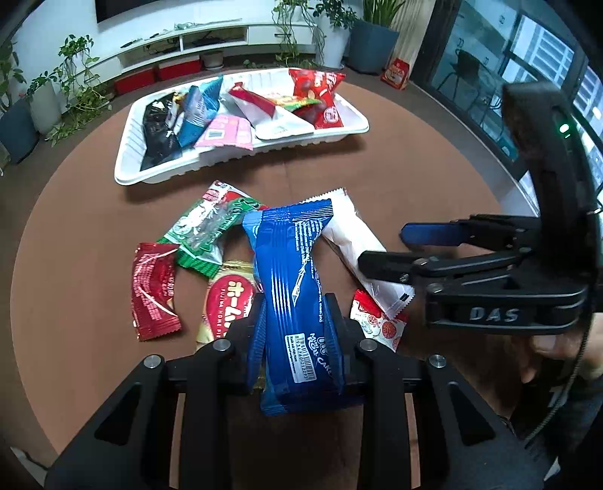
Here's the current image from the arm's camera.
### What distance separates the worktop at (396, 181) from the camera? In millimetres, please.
246 mm

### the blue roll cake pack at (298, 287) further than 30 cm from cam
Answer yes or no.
no

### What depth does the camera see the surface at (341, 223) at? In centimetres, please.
18.5 cm

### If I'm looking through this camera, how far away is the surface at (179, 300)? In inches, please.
6.0 in

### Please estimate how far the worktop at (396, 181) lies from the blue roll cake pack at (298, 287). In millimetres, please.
195 mm

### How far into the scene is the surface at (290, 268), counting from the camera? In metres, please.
0.129 m

